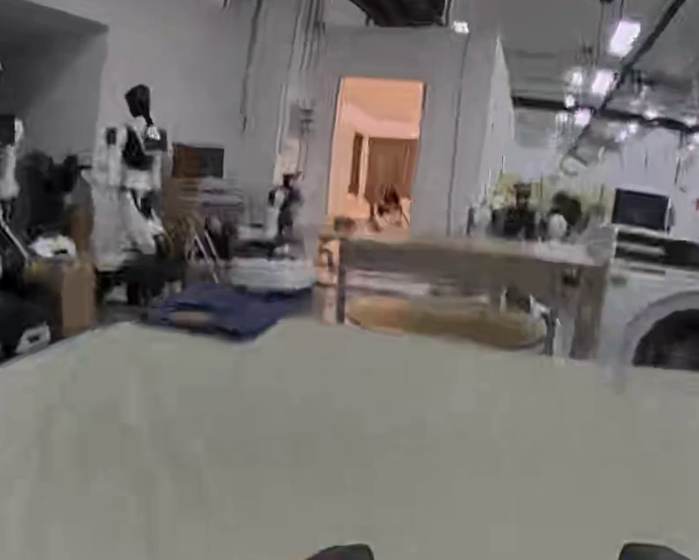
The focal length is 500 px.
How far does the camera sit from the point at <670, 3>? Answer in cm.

476.5 cm

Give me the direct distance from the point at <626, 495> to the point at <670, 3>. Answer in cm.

666.8 cm

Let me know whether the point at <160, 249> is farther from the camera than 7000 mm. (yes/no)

No

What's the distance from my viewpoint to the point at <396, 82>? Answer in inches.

248.0 in

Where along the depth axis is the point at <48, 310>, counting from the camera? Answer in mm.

2536 mm

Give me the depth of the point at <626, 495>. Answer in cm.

43.6 cm

